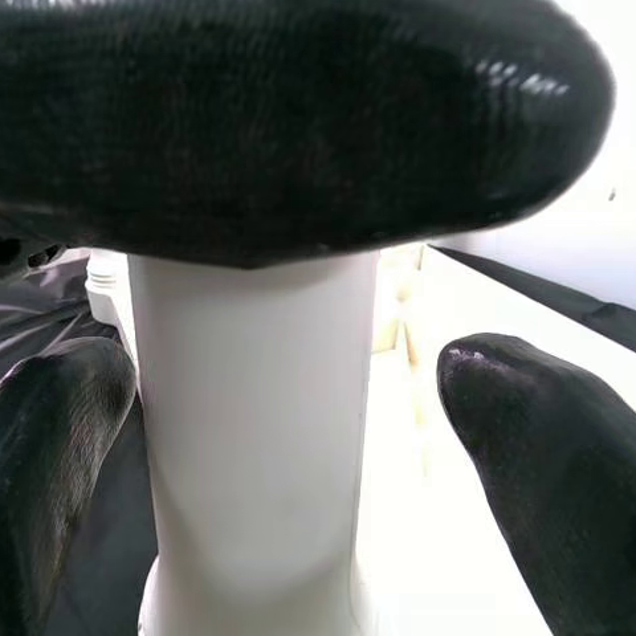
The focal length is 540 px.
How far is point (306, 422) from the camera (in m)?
0.084
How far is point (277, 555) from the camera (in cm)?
9.5
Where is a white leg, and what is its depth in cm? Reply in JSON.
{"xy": [255, 357], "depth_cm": 7.7}
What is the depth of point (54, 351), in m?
0.083
